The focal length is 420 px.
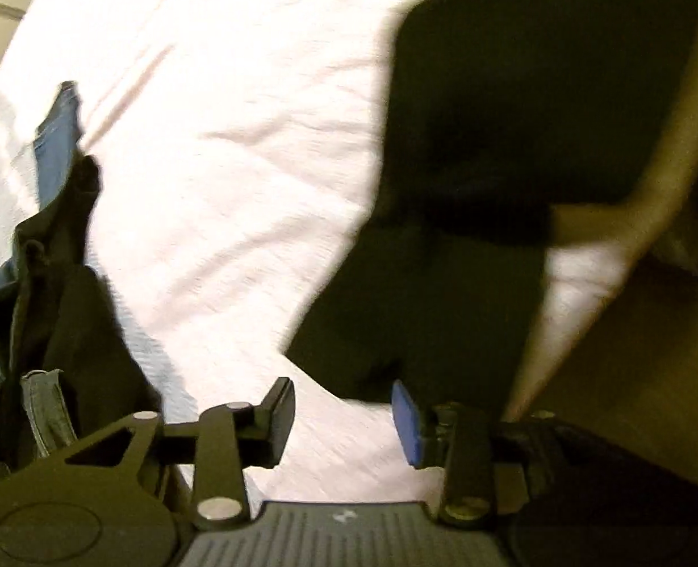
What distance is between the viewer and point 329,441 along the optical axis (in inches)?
9.83

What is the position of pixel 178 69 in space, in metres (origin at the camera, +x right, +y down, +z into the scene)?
(-0.159, -0.202, 0.340)

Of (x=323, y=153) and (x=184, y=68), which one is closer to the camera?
(x=323, y=153)

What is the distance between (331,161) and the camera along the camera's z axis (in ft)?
0.82

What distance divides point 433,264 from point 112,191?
343 mm

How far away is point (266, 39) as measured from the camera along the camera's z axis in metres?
0.28

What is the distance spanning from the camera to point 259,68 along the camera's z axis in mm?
285

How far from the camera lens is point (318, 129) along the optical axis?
0.835 feet

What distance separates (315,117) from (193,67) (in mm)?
163

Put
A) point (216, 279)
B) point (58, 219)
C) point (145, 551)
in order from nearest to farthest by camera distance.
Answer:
point (145, 551), point (216, 279), point (58, 219)

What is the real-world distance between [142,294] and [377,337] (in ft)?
0.76

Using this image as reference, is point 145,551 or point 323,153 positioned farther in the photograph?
point 323,153

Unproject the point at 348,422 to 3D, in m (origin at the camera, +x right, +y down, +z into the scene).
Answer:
(0.000, 0.082, 0.243)

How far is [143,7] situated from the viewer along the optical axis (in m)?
0.40

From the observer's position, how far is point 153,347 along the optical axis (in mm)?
334

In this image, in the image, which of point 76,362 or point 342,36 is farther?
point 76,362

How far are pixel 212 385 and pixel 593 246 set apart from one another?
265mm

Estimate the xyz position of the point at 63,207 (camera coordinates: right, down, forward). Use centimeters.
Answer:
(-33.0, -9.2, 40.8)

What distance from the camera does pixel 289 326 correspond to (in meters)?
0.27

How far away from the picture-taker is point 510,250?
0.670ft

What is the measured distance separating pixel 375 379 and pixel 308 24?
0.24 meters

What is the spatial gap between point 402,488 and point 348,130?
0.21 m

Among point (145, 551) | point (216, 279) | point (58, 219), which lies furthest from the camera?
point (58, 219)
